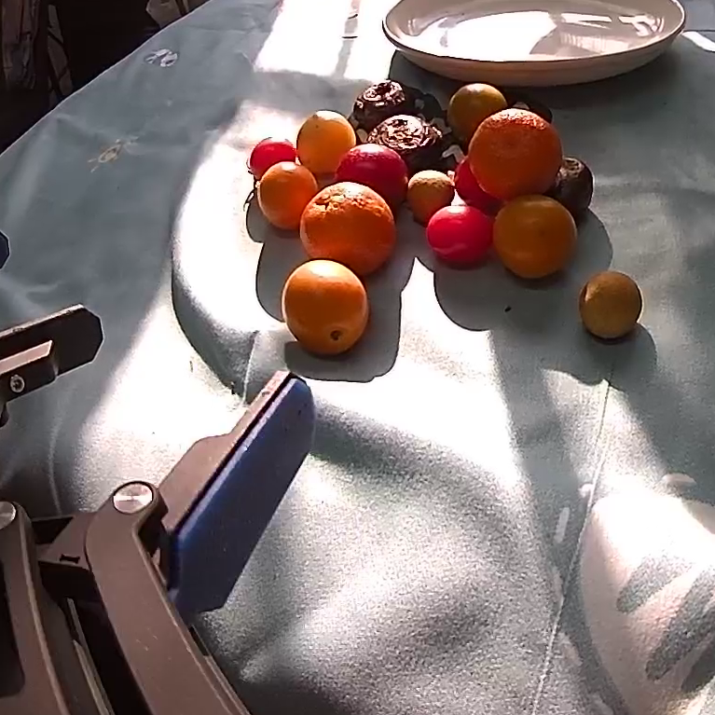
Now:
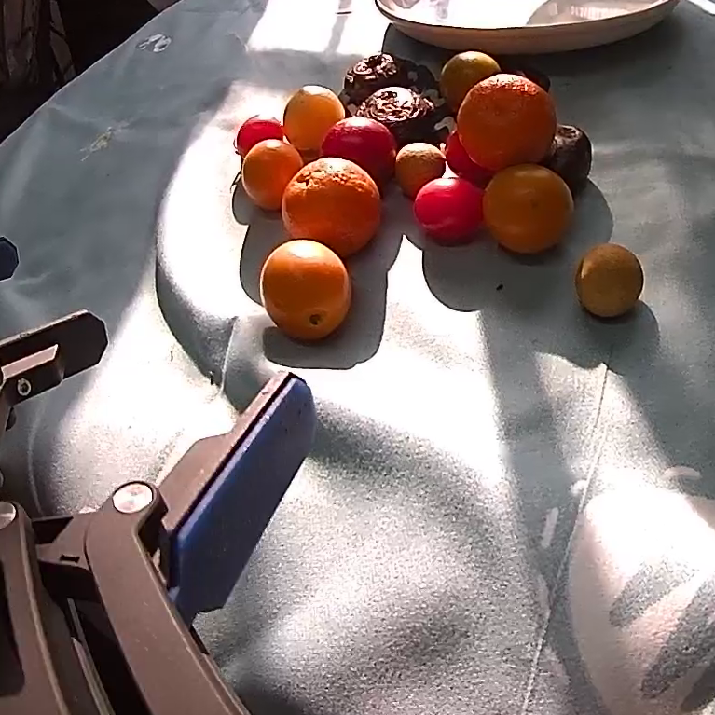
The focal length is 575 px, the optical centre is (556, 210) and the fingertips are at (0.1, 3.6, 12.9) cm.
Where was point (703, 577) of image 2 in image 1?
[699, 569]
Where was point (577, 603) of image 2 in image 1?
[588, 592]
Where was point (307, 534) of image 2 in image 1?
[332, 534]
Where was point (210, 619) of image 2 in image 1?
[228, 616]
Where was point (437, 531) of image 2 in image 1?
[458, 530]
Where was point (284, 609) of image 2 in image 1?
[312, 604]
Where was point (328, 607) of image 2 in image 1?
[354, 601]
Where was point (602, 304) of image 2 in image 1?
[604, 326]
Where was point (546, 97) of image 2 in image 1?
[552, 131]
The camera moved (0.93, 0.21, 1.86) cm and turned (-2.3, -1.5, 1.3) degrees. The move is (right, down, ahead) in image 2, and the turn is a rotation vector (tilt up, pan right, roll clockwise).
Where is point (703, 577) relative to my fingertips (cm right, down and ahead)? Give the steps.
Match in image 1: (699, 569)
Lens distortion: large, but it has little effect on this depth
Without the rotation = (699, 569) rotated by (2.3, 1.5, -1.3) degrees = (719, 537)
Shift in y = 537 - 577 = -40 px
Pixels from centre = 537 - 210 = 327 px
Depth = (focal length * move down - pixels from centre * move ahead) / shift = (575 * 0.21 - 327 * 1.86) / (-40) = (120.75 - 608.22) / (-40) = -487.47 / (-40) = 12.2 cm
Right of the camera: about 3.8 cm
Down from the camera: about 9.4 cm
Offset = (right, down, depth) - fingertips = (3.8, 9.4, 12.2) - (0.1, 3.6, 12.9) = (3.7, 5.8, -0.7) cm
Is that point where the fingertips would close? no
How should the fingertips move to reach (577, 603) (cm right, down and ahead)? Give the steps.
Match in image 1: (588, 592)
Lens distortion: large, but it has little effect on this depth
Without the rotation = (588, 592) rotated by (2.3, 1.5, -1.3) degrees = (610, 559)
Shift in y = 559 - 603 = -44 px
Pixels from centre = 559 - 210 = 349 px
Depth = (focal length * move down - pixels from centre * move ahead) / shift = (575 * 0.21 - 349 * 1.86) / (-44) = (120.75 - 649.14) / (-44) = -528.39 / (-44) = 12.0 cm
Right of the camera: about 0.5 cm
Down from the camera: about 9.9 cm
Offset = (right, down, depth) - fingertips = (0.5, 9.9, 12.0) - (0.1, 3.6, 12.9) = (0.4, 6.3, -0.9) cm
Is that point where the fingertips would close? no
